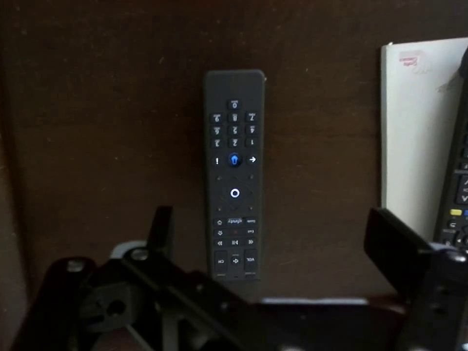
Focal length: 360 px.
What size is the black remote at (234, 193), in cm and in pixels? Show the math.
Physical span ≈ 16.8 cm
Opposite edges: (234, 70), (234, 280)
Span in pixels = 280 - 70 = 210 px
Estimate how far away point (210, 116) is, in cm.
26.3
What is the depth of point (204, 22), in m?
0.273
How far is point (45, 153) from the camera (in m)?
0.289
